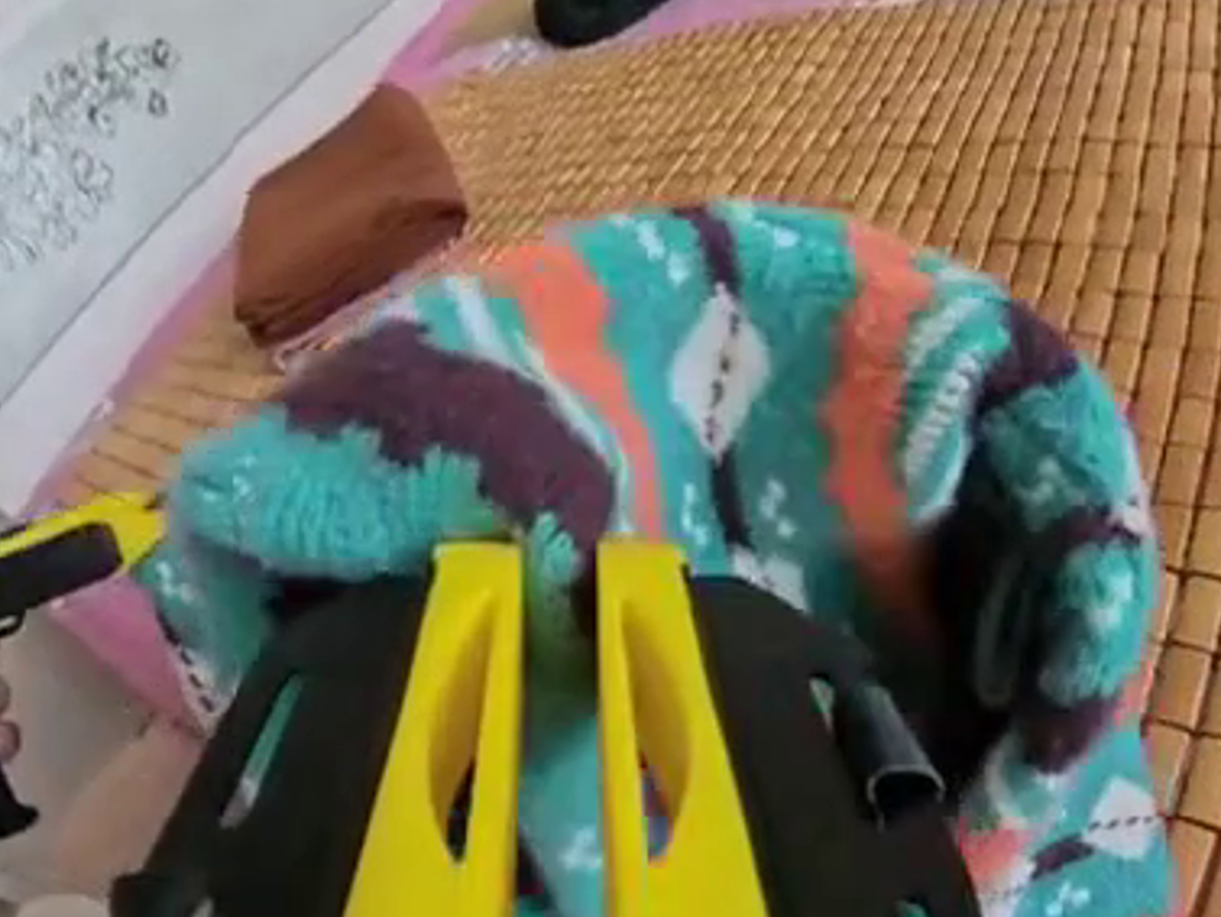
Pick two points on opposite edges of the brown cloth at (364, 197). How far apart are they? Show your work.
Real size ~ 25.9 cm
Opposite edges: (234, 285), (442, 146)
Size in the image = sqrt((442 - 234)**2 + (285 - 146)**2) = 250 px
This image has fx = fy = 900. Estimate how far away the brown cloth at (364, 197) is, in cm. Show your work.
Depth = focal length * real size / size in the image = 900 * 25.9 / 250 = 93.2 cm
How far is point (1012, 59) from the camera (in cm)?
65.7
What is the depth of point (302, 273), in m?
0.858
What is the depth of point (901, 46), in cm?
74.9
